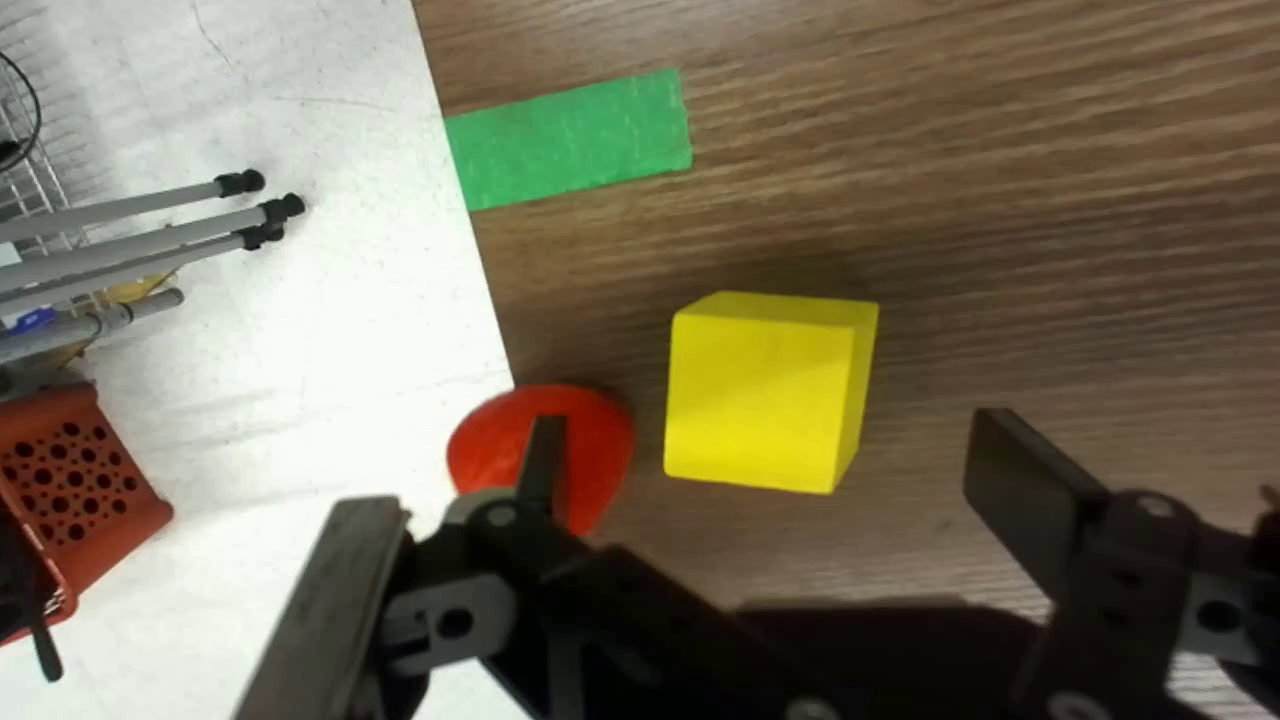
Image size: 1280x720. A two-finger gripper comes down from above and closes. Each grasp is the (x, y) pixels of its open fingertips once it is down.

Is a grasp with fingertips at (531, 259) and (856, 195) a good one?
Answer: No

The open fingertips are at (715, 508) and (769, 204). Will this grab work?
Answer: Yes

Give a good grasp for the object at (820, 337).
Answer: [[636, 359], [884, 378]]

